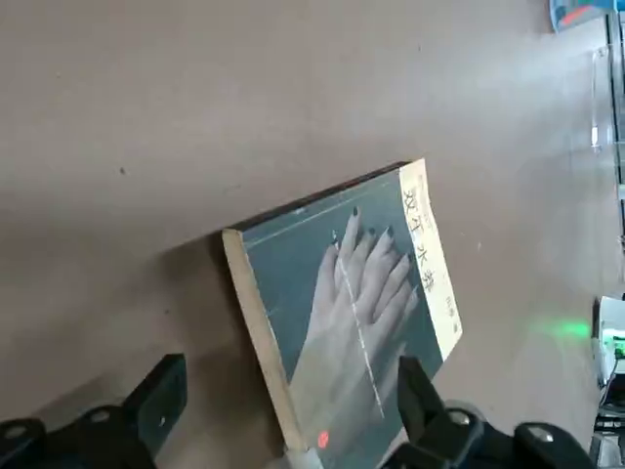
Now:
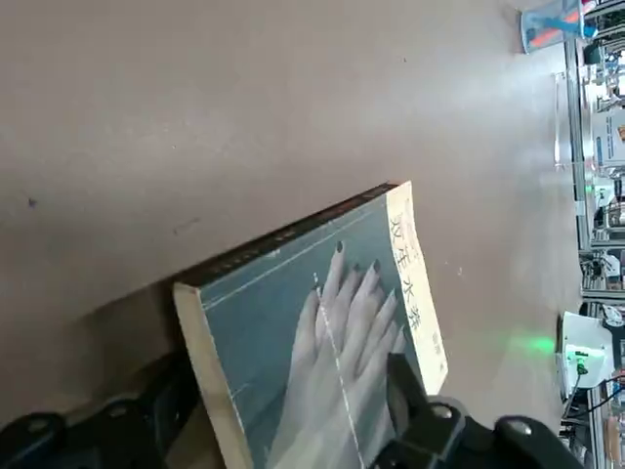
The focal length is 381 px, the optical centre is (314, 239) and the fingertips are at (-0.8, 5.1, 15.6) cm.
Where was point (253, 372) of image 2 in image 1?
[283, 301]
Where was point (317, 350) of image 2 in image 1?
[336, 293]
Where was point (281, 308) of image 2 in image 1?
[305, 255]
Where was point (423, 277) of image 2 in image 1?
[437, 246]
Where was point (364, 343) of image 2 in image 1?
[379, 295]
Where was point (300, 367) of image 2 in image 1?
[321, 304]
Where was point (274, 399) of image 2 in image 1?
[300, 326]
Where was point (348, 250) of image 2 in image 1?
[363, 216]
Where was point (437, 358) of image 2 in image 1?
[451, 319]
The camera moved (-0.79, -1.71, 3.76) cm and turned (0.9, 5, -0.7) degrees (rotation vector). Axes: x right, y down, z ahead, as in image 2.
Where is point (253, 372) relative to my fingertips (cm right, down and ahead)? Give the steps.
Match in image 1: (283, 301)
Lens distortion: small
Corrected for the turn = (283, 301) rotated by (-0.9, -5, 0.7) degrees = (248, 307)
Disparity in y = 307 - 372 = -65 px
Pixels from centre = 307 - 239 = 68 px
Depth = (focal length * move down - pixels from centre * move ahead) / disparity = (381 * (-1.71) - 68 * 3.76) / (-65) = (-651.51 - 255.68) / (-65) = -907.19 / (-65) = 14.0 cm
Right of the camera = (x - centre x) * depth / focal length = (253 - 314) * 14.0 / 381 = -2.2 cm
Down from the camera = (y - centre y) * depth / focal length = (372 - 239) * 14.0 / 381 = 4.9 cm
From the fingertips = (right, down, depth) - fingertips = (-2.2, 4.9, 14.0) - (-0.8, 5.1, 15.6) = (-1.4, -0.2, -1.6) cm
Between the fingers? yes
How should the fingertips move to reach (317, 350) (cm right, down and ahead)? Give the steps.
Match in image 1: (336, 293)
Lens distortion: small
Corrected for the turn = (336, 293) rotated by (-0.9, -5, 0.7) degrees = (302, 299)
Disparity in y = 299 - 350 = -51 px
Pixels from centre = 299 - 239 = 60 px
Depth = (focal length * move down - pixels from centre * move ahead) / disparity = (381 * (-1.71) - 60 * 3.76) / (-51) = (-651.51 - 225.6) / (-51) = -877.11 / (-51) = 17.2 cm
Right of the camera = (x - centre x) * depth / focal length = (317 - 314) * 17.2 / 381 = 0.1 cm
Down from the camera = (y - centre y) * depth / focal length = (350 - 239) * 17.2 / 381 = 5.0 cm
From the fingertips = (right, down, depth) - fingertips = (0.1, 5.0, 17.2) - (-0.8, 5.1, 15.6) = (0.9, -0.1, 1.6) cm
Between the fingers? no
